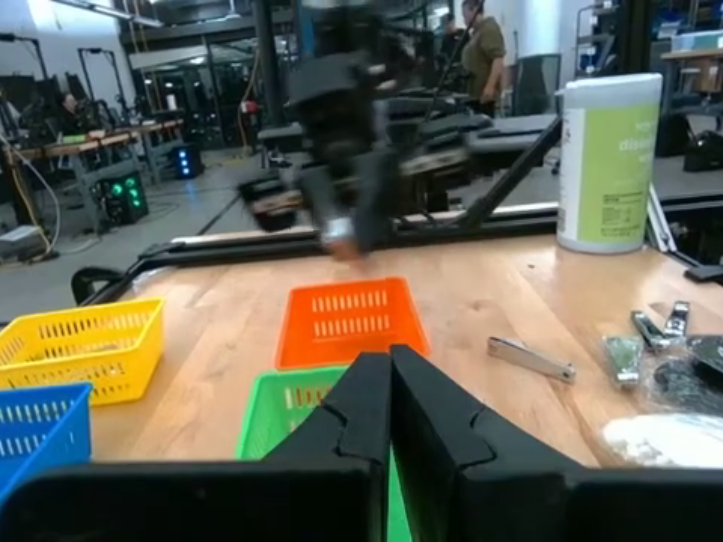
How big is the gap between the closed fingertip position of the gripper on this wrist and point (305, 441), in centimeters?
4.8

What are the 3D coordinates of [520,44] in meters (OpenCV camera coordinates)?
(1.404, -2.011, 4.384)

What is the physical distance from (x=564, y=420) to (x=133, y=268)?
623mm

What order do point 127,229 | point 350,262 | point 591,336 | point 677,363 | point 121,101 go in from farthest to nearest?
1. point 121,101
2. point 127,229
3. point 350,262
4. point 591,336
5. point 677,363

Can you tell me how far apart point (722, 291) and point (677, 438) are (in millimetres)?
295

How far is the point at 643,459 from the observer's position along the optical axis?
0.958 ft

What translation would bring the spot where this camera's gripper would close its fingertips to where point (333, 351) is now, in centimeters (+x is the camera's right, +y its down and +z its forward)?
(-3.3, 5.8, 36.5)

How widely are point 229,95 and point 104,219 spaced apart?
1.76 meters

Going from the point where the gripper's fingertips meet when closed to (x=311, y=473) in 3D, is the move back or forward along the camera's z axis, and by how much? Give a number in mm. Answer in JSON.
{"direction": "back", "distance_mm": 74}

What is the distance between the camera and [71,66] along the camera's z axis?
14.228ft

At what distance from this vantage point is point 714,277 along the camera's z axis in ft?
1.76

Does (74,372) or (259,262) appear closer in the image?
(74,372)

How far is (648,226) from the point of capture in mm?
667

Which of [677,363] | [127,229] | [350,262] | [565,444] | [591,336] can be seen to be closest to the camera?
[565,444]

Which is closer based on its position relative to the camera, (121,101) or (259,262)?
(259,262)

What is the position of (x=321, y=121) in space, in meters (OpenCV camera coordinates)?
(-0.030, -0.111, 0.362)

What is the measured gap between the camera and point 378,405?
7.6 cm

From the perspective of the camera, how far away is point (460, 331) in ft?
1.60

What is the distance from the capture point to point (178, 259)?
0.75 meters

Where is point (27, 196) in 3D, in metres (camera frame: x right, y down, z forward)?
(-2.532, -0.566, 3.571)

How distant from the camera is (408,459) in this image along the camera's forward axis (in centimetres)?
8.5

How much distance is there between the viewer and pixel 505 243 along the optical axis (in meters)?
0.72

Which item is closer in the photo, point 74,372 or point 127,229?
point 74,372

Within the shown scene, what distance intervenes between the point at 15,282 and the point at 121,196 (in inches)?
43.09

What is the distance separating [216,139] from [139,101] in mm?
807

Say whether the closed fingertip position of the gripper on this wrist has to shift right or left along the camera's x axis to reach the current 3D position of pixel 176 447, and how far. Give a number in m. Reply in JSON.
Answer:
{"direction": "left", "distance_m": 0.145}

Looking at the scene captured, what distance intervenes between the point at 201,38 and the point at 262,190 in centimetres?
499.8
